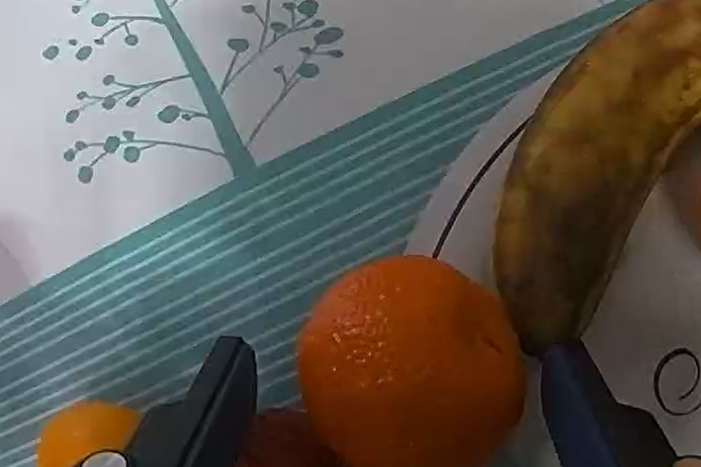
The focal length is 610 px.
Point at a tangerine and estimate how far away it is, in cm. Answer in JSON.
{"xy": [411, 364], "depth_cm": 10.0}
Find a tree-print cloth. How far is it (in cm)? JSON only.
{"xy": [142, 38], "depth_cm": 16.3}
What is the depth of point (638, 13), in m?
0.131
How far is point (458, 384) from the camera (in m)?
0.101
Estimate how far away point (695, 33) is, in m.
0.126
